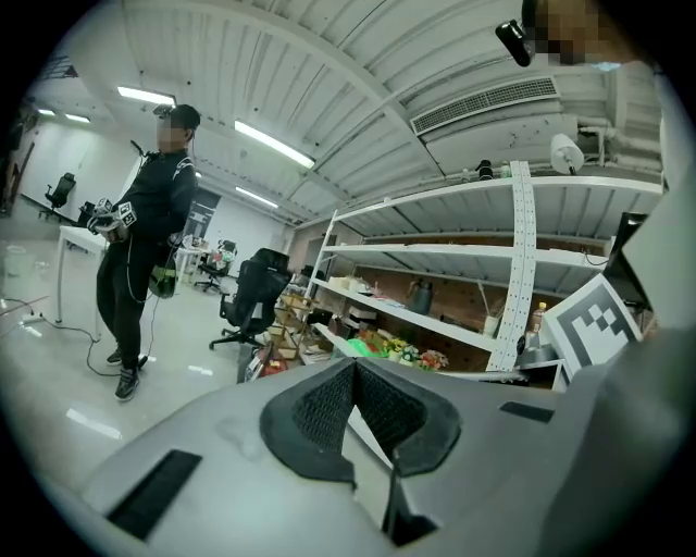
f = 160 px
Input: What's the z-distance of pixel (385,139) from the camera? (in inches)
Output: 65.0 inches
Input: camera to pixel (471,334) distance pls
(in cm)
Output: 62.0 centimetres
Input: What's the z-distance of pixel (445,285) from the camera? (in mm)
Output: 1389 millimetres
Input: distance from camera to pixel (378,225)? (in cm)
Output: 189.2 centimetres
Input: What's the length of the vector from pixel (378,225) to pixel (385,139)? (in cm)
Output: 110.7 centimetres
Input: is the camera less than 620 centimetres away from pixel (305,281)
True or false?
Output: True
